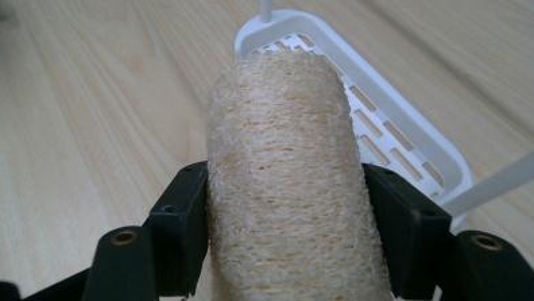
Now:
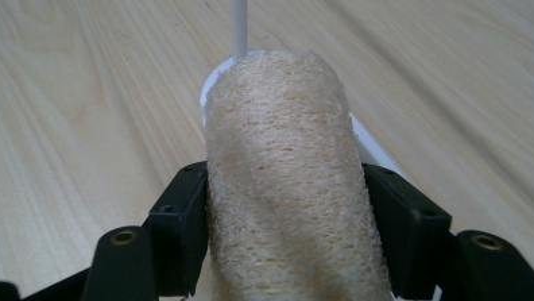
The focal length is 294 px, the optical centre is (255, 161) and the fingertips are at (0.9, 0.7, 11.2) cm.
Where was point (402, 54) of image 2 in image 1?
[398, 15]
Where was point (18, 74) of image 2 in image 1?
[86, 36]
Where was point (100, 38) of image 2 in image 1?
[149, 9]
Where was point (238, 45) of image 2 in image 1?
[264, 7]
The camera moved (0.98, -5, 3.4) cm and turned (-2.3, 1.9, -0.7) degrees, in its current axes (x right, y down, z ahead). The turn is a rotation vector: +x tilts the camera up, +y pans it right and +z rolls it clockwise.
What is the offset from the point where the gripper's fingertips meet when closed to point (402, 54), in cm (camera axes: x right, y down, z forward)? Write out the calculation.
Match in image 1: (398, 15)
Lens distortion: small
With the camera's turn undone = (398, 15) rotated by (2.3, -1.9, 0.7) degrees = (391, 4)
Disparity in y = 4 - 54 = -50 px
Pixels from centre = 4 - 161 = -157 px
Depth = (focal length · move down - pixels from centre · move ahead) / disparity = (294 · (-5) - (-157) · 3.4) / (-50) = (-1470 - (-533.8)) / (-50) = -936.2 / (-50) = 18.7 cm
Right of the camera = (x - centre x) · depth / focal length = (402 - 255) · 18.7 / 294 = 9.3 cm
Down from the camera = (y - centre y) · depth / focal length = (54 - 161) · 18.7 / 294 = -6.8 cm
From the fingertips = (right, down, depth) - fingertips = (9.3, -6.8, 18.7) - (0.9, 0.7, 11.2) = (8.4, -7.5, 7.5) cm
Would the fingertips close on that exact spot? no
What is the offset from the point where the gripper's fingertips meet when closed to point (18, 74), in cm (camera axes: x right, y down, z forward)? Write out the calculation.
Match in image 1: (86, 36)
Lens distortion: small
With the camera's turn undone = (86, 36) rotated by (2.3, -1.9, 0.7) degrees = (71, 17)
Disparity in y = 17 - 74 = -57 px
Pixels from centre = 17 - 161 = -144 px
Depth = (focal length · move down - pixels from centre · move ahead) / disparity = (294 · (-5) - (-144) · 3.4) / (-57) = (-1470 - (-489.6)) / (-57) = -980.4 / (-57) = 17.2 cm
Right of the camera = (x - centre x) · depth / focal length = (18 - 255) · 17.2 / 294 = -13.9 cm
Down from the camera = (y - centre y) · depth / focal length = (74 - 161) · 17.2 / 294 = -5.1 cm
From the fingertips = (right, down, depth) - fingertips = (-13.9, -5.1, 17.2) - (0.9, 0.7, 11.2) = (-14.8, -5.8, 6.0) cm
Would the fingertips close on that exact spot? no
